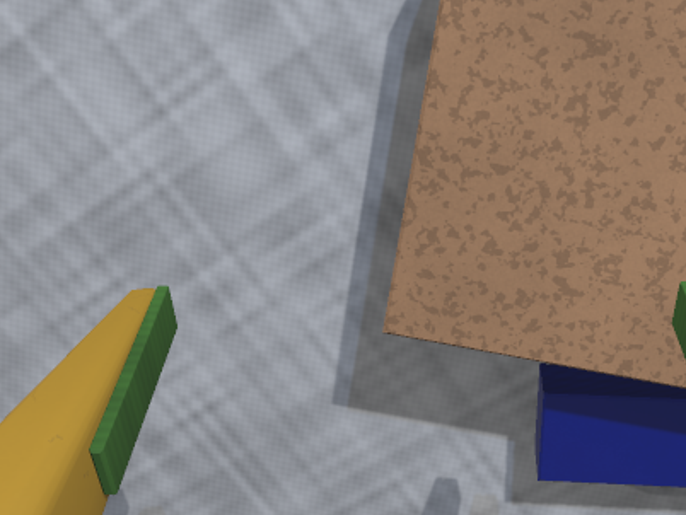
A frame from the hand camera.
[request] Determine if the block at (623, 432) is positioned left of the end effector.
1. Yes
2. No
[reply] 2
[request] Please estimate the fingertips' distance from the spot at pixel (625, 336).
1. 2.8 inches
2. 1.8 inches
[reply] 1
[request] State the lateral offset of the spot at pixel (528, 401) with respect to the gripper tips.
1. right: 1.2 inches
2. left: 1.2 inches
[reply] 1
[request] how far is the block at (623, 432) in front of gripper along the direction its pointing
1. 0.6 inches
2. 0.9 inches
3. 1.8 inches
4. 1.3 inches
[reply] 3
